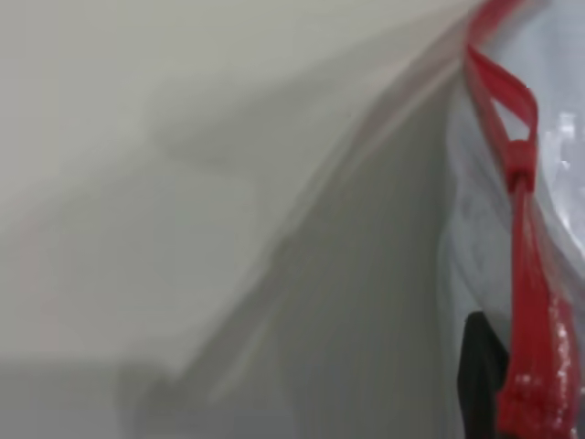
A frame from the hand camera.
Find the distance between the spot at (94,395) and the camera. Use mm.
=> Roughly 156 millimeters from the viewpoint.
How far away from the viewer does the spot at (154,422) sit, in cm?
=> 16.1 centimeters from the camera.
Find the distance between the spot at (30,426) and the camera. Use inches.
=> I'd say 5.8 inches.
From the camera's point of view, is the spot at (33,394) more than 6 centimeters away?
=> yep
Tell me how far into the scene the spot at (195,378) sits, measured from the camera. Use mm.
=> Roughly 169 millimeters from the viewpoint.
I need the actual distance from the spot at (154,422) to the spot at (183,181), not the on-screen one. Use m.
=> Approximately 0.075 meters.
